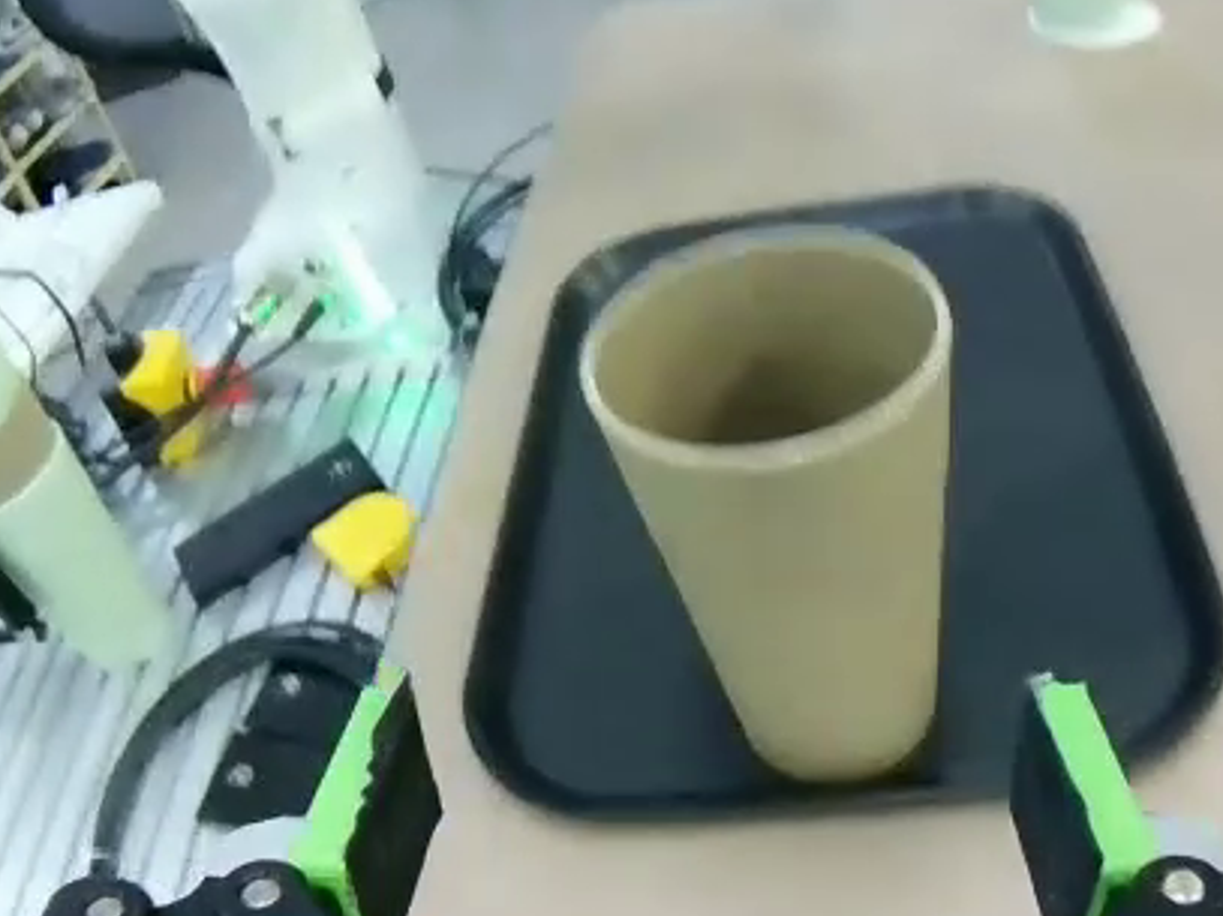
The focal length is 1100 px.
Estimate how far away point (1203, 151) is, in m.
0.56
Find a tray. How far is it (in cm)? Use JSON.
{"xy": [1080, 575], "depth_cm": 37.0}
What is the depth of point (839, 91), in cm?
69.0
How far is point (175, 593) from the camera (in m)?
0.67
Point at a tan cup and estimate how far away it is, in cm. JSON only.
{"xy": [767, 370], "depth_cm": 30.0}
